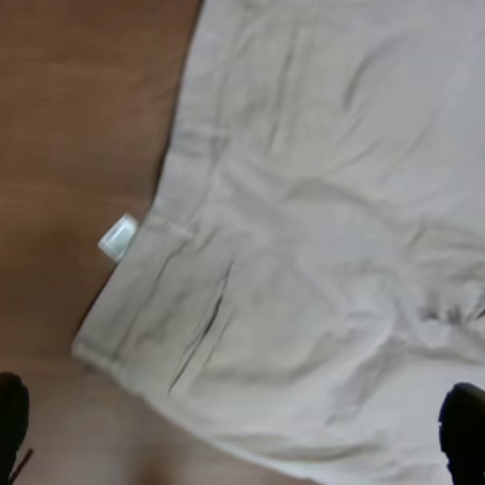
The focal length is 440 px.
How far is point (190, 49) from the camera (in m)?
0.426
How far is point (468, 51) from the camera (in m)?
0.474
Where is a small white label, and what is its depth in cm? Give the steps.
Position in the image: (115, 243)
Endpoints: (107, 253), (134, 221)
Span in pixels = sqrt((134 - 107)^2 + (253 - 221)^2) = 42 px
Actual span ≈ 4.0 cm
Depth = focal length * actual span / span in pixels = 440 * 4.0 / 42 = 41.9 cm
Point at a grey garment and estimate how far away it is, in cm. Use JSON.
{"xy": [404, 177], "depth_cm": 46.5}
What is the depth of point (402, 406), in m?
0.462
